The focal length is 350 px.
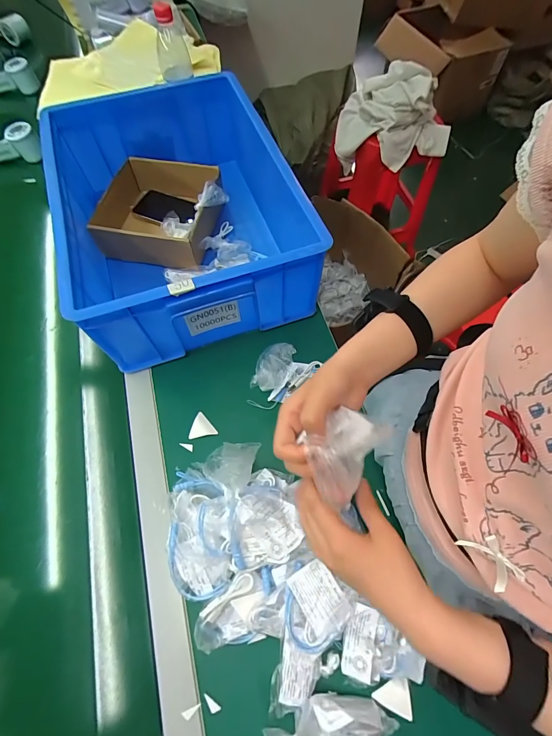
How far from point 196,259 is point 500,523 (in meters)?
0.547

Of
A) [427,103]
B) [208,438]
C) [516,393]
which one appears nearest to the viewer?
[516,393]

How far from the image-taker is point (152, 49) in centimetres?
78.5

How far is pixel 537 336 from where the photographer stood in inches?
7.65

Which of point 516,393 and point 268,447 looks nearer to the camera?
point 516,393

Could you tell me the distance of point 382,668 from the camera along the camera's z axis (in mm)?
382

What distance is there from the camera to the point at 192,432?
0.510 metres

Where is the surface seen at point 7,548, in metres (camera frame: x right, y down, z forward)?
(-0.512, 0.344, 0.666)

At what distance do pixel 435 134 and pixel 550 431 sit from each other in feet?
4.216

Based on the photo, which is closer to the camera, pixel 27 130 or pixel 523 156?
pixel 523 156

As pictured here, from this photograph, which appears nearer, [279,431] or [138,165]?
[279,431]

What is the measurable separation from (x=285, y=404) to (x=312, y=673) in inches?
12.18

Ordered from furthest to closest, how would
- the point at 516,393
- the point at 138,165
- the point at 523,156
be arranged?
the point at 138,165, the point at 523,156, the point at 516,393

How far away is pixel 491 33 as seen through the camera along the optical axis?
176.3cm

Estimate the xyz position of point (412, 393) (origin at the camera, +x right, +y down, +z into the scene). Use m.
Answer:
(0.162, 0.030, 0.414)

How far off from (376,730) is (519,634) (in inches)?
7.78

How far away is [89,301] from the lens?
1.553 feet

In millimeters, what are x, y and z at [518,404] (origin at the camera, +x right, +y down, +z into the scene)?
(141, 22, 203)

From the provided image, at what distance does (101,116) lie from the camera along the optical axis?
61.8 cm

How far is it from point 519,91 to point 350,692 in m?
2.654

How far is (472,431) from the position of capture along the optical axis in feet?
0.915

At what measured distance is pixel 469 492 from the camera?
0.269m

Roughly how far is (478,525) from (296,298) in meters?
0.382
